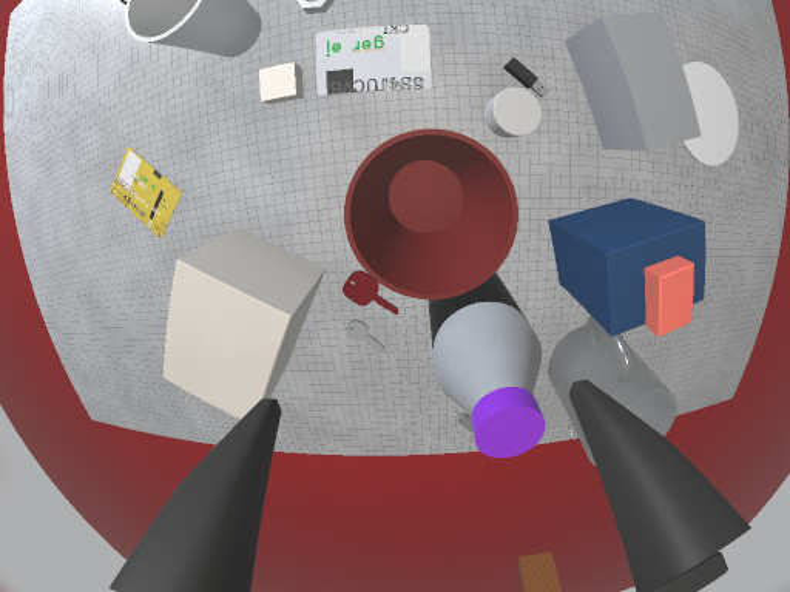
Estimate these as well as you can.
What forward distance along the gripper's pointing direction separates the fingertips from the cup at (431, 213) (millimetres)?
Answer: Still 184 millimetres.
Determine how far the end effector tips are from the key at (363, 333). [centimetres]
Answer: Close to 20.6 centimetres.
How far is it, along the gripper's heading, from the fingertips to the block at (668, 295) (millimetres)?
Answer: Approx. 62 millimetres.
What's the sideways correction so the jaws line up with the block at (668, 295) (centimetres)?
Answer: Best guess: 14.9 centimetres right.
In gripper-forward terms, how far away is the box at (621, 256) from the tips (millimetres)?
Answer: It's 85 millimetres.
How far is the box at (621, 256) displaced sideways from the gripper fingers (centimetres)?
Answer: It's 12.1 centimetres right.
